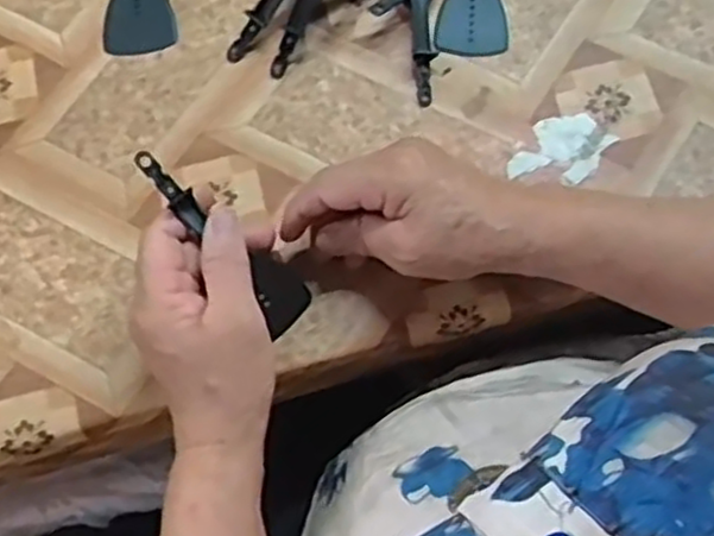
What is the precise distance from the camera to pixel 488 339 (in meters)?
0.555

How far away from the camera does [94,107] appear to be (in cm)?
55.7

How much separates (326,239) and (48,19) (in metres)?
0.265

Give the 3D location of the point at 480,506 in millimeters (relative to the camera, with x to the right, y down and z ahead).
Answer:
(47, 90, 314)

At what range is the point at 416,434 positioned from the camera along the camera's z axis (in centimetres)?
44.7

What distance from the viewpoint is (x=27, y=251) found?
0.532 m

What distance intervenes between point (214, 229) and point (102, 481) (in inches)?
16.22

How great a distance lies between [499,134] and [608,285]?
0.128 meters

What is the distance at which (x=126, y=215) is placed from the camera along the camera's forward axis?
53.1cm

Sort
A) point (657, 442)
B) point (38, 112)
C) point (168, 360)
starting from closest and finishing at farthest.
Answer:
point (657, 442) → point (168, 360) → point (38, 112)

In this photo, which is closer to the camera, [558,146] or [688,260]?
[688,260]

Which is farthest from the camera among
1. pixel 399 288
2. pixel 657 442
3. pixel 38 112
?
pixel 38 112

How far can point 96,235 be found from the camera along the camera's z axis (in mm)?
530

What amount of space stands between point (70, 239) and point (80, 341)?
0.066 metres

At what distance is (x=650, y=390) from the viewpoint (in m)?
0.317

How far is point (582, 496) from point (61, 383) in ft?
1.090

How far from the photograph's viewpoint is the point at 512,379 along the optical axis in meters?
0.481

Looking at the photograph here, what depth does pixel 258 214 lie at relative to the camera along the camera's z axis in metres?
0.528

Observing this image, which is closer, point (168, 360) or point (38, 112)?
point (168, 360)

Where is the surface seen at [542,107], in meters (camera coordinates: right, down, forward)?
(0.121, -0.104, 0.534)

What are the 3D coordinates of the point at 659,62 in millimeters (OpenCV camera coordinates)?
(198, -135, 532)

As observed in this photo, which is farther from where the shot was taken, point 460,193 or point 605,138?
point 605,138

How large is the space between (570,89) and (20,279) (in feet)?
1.205
